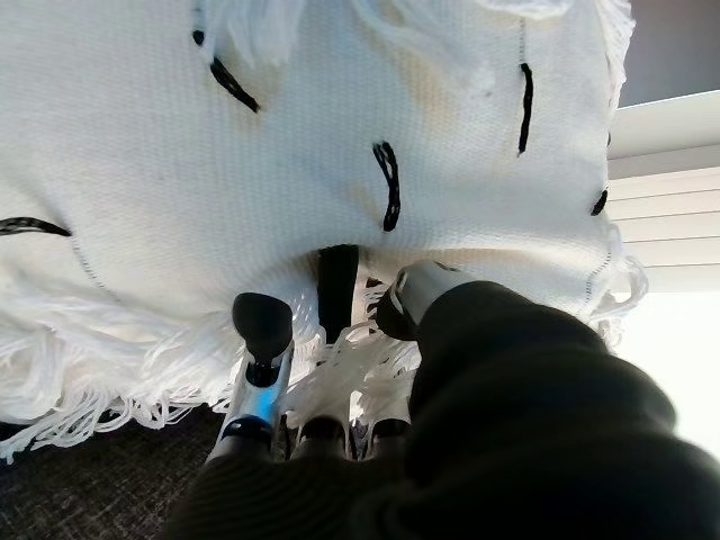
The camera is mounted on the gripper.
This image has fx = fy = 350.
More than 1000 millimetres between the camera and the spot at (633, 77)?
no
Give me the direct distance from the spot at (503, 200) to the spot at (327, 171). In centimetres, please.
I'd say 6.1 centimetres.
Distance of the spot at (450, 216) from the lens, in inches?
The camera is 4.5 inches from the spot at (450, 216).
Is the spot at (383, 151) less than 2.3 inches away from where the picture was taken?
no
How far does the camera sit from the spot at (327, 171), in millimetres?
The camera is 110 millimetres from the spot at (327, 171).
